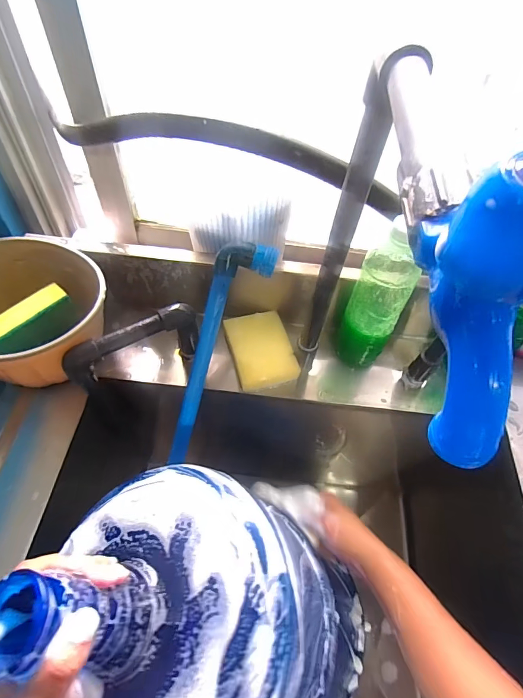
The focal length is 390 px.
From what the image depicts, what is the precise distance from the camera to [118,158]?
0.536 meters

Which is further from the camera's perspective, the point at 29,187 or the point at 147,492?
the point at 29,187

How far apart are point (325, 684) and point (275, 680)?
128 mm

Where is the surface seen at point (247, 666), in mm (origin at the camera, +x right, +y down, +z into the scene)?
(-10, 221, 273)

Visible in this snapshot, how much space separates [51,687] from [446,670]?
30.8 cm

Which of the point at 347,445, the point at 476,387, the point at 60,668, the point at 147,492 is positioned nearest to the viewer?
the point at 476,387

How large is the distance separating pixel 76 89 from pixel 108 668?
22.26 inches

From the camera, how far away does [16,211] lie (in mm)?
501

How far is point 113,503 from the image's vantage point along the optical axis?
0.366 m

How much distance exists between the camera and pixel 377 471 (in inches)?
31.72

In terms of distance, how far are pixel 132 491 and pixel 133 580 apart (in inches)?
3.41

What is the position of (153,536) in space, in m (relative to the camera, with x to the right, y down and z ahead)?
(-0.091, 0.158, 0.331)

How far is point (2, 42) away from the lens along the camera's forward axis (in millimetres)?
420

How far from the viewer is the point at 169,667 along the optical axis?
273 mm

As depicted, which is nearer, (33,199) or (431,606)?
(431,606)

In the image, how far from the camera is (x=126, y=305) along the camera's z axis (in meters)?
0.545

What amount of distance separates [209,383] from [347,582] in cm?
33.6

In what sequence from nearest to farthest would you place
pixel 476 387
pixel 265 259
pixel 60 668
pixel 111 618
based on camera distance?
pixel 476 387
pixel 60 668
pixel 111 618
pixel 265 259

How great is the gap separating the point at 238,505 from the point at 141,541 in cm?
8.6

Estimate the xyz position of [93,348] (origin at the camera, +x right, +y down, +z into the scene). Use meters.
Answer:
(-0.178, 0.000, 0.415)

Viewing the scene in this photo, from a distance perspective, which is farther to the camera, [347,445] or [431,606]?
[347,445]

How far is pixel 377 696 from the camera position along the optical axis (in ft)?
1.975

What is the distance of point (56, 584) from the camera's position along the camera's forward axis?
24.2 centimetres
